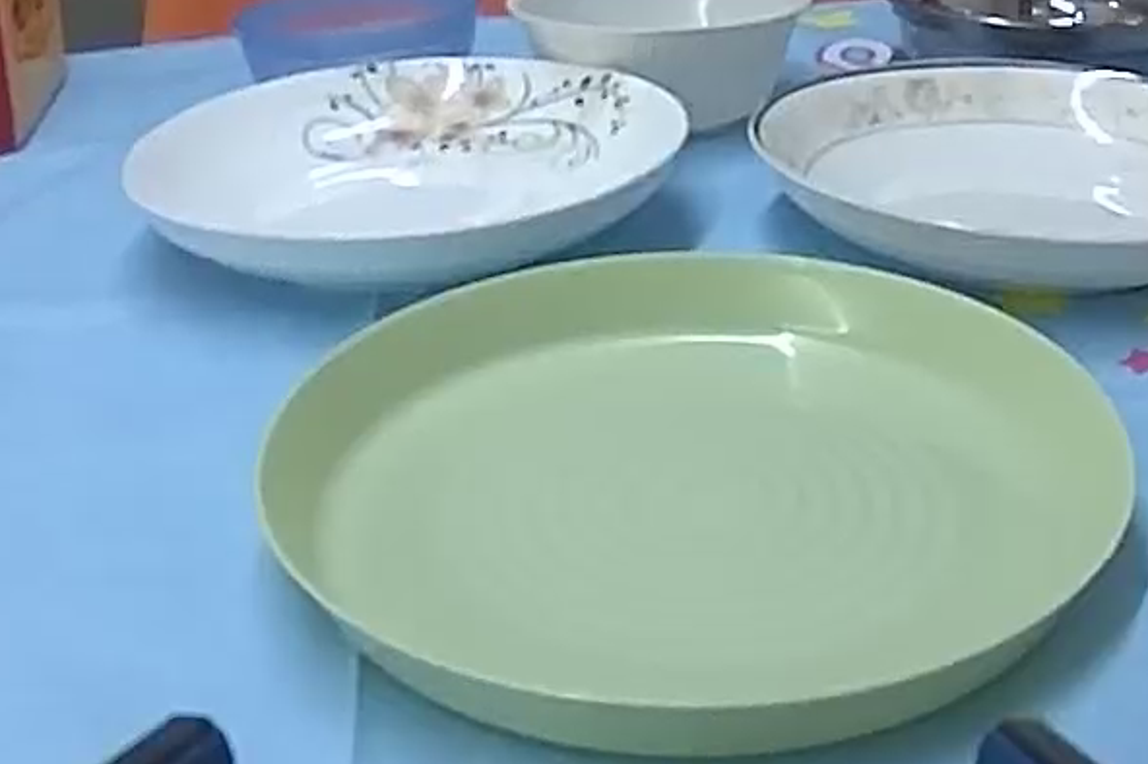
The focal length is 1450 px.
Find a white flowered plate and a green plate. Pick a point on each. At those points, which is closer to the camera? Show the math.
White flowered plate: at (443, 171), depth: about 48.2 cm
Green plate: at (625, 505), depth: about 30.1 cm
Depths: 30.1 < 48.2
Answer: green plate
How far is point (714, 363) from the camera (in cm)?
35.4
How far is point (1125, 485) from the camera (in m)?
0.27
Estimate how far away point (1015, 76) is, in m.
0.50
